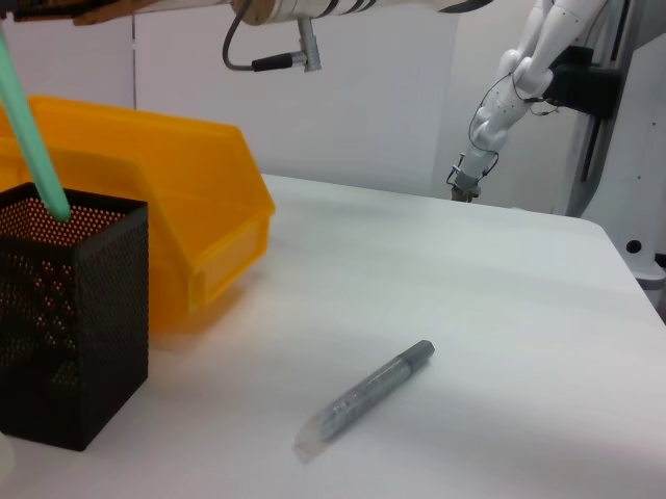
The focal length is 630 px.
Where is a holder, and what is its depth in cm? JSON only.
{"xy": [63, 322], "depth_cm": 28.7}
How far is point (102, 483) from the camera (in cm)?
29.5
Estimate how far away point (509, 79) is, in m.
1.85
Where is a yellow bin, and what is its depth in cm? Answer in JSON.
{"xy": [176, 198], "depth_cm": 50.9}
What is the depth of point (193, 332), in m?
0.43
